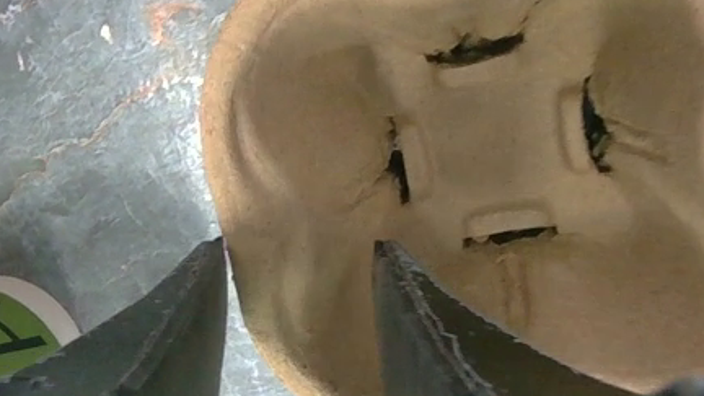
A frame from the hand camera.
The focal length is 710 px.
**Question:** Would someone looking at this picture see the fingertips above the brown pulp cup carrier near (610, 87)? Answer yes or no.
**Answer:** No.

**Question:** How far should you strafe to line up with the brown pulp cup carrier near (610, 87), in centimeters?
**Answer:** Right 6.5cm.

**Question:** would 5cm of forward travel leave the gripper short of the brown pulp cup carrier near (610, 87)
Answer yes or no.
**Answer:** No.

